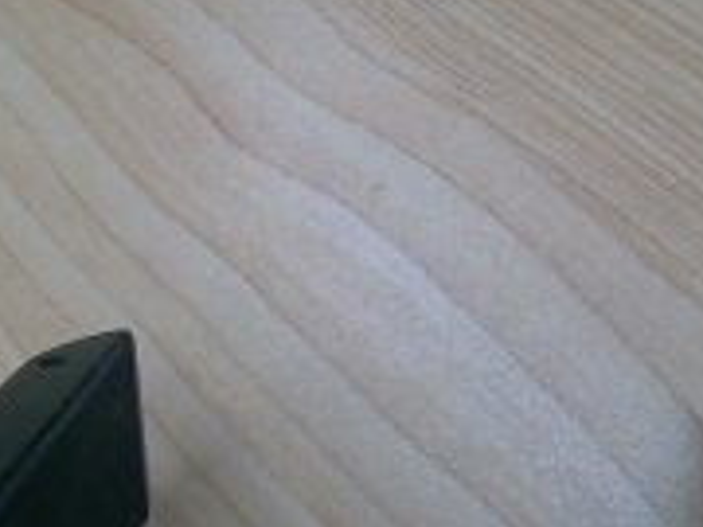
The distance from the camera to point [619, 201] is 0.126m.
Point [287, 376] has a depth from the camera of 0.111m.
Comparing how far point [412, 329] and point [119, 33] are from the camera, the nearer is point [412, 329].
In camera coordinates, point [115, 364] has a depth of 0.083m.
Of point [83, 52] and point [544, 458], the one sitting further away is point [83, 52].
